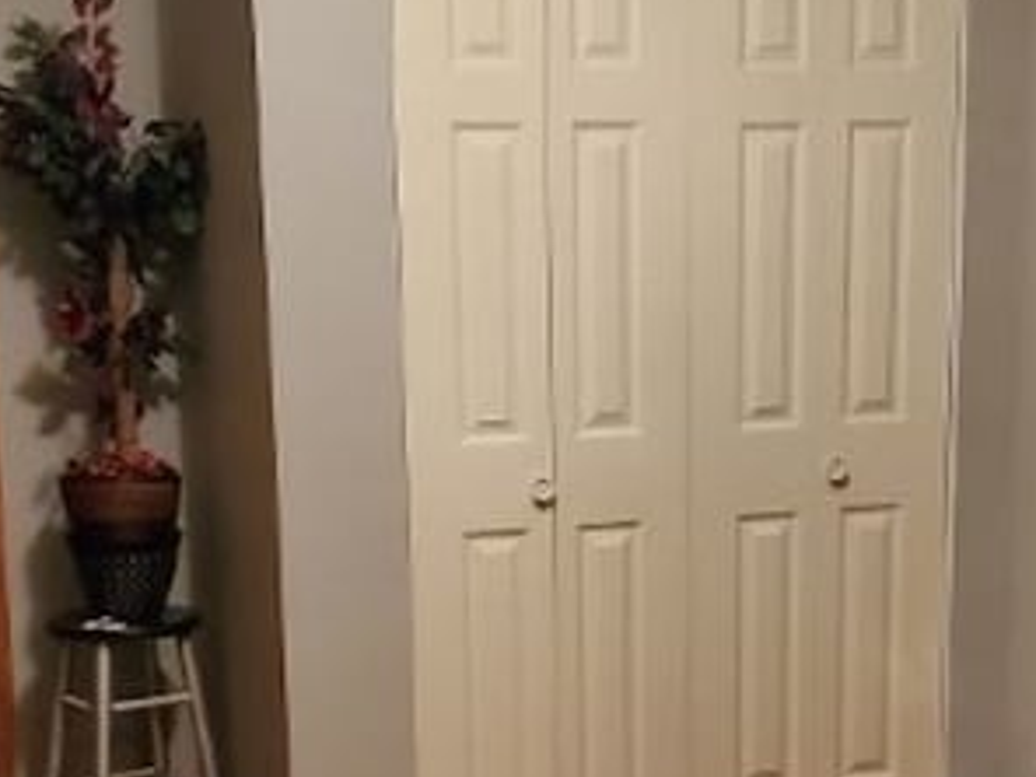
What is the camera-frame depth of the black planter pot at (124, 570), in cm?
461.3
